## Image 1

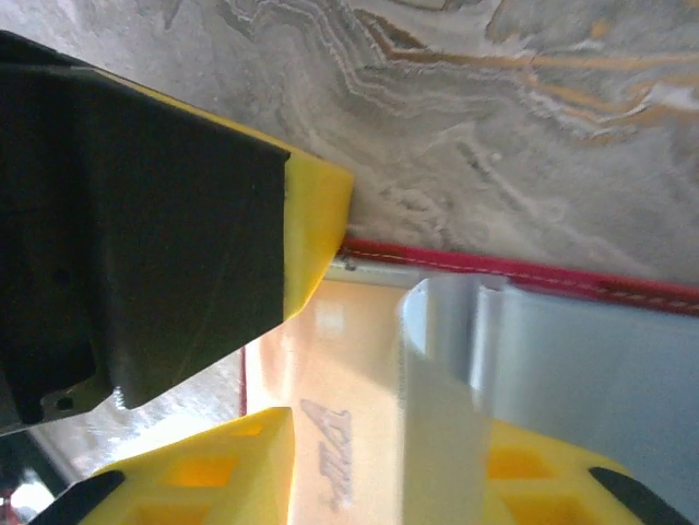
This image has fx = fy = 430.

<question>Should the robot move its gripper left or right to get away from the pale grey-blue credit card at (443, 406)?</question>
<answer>left</answer>
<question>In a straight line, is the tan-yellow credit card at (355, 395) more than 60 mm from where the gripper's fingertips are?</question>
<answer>no</answer>
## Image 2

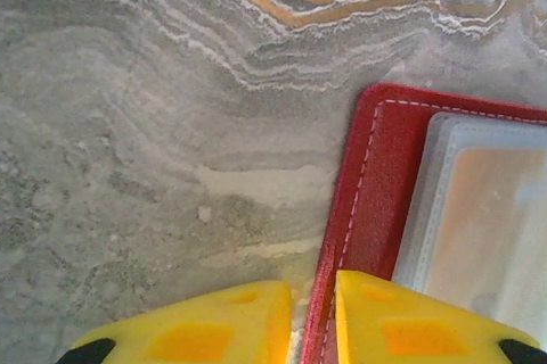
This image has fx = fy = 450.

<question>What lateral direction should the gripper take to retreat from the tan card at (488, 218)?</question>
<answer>left</answer>
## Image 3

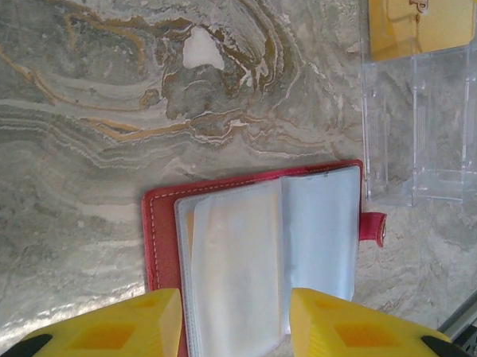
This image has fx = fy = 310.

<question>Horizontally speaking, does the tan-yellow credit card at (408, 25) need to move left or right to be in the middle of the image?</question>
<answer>left</answer>
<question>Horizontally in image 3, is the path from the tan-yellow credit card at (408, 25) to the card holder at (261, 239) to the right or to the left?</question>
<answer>left</answer>
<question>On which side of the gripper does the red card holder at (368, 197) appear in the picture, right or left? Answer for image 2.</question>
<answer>right</answer>
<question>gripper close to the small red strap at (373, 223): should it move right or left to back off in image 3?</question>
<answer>left</answer>
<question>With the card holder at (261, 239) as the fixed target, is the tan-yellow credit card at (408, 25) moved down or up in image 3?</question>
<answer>down</answer>
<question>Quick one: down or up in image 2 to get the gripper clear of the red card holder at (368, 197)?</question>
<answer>down</answer>
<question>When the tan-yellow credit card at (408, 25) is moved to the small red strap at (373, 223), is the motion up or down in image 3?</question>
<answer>down</answer>
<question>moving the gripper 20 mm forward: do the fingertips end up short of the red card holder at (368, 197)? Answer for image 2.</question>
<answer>no</answer>
